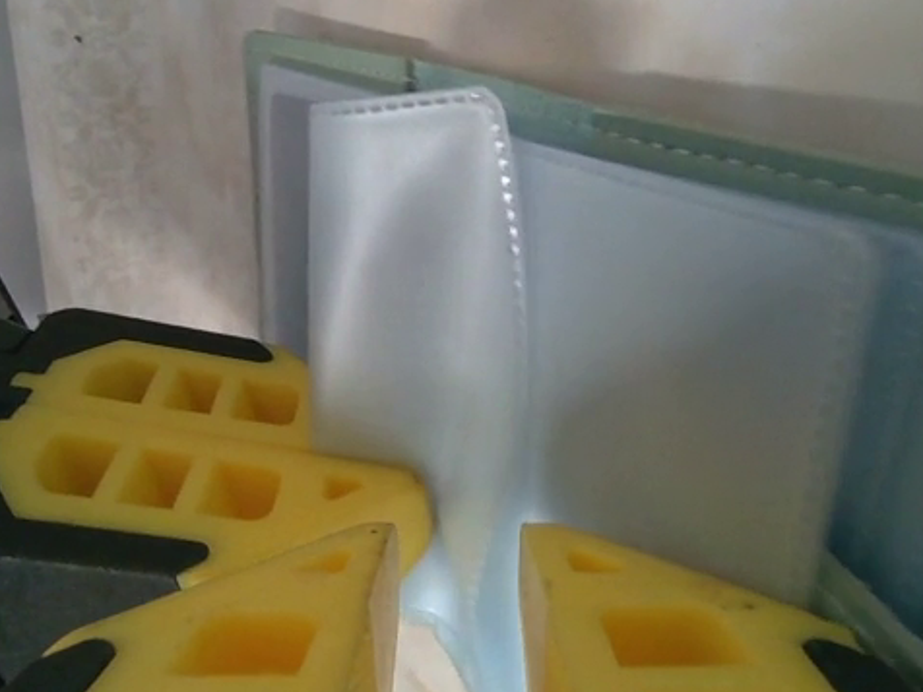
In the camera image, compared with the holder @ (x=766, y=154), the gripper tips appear lower.
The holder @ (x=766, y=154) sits 5.9 centimeters from the gripper's fingertips.
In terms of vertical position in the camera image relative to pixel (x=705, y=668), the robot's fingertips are further up.
